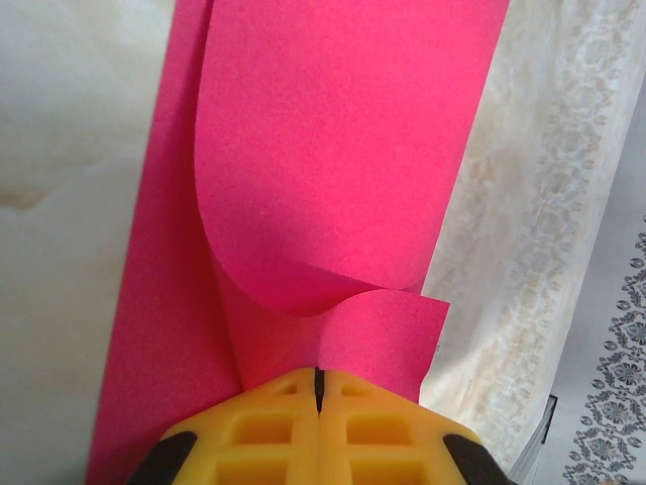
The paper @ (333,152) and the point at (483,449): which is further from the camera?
Depth comparison of the paper @ (333,152) and the point at (483,449): the farther is the paper @ (333,152).

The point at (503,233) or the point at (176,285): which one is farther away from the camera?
Between the point at (503,233) and the point at (176,285), the greater distance from the camera belongs to the point at (503,233).

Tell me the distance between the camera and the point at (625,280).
The z-distance from the camera to the point at (625,280) is 524 millimeters.

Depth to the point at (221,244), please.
Along the camera's viewing axis, the point at (221,244) is 67 millimeters out.

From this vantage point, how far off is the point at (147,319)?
The depth of the point at (147,319) is 60 millimeters.

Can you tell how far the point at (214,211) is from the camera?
The image puts the point at (214,211) at a depth of 65 millimeters.

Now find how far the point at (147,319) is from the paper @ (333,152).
A string stretched from the paper @ (333,152) to the point at (147,319) would measure 48 millimeters.

